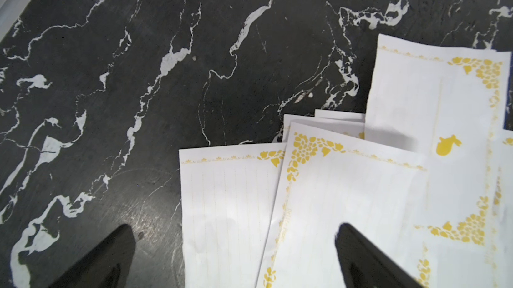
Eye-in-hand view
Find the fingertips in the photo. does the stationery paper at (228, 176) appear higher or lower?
Higher
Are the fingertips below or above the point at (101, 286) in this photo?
Above
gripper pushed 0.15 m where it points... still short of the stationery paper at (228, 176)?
No
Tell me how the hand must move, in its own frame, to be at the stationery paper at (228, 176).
0.006 m left; 0.024 m down; 0.063 m forward
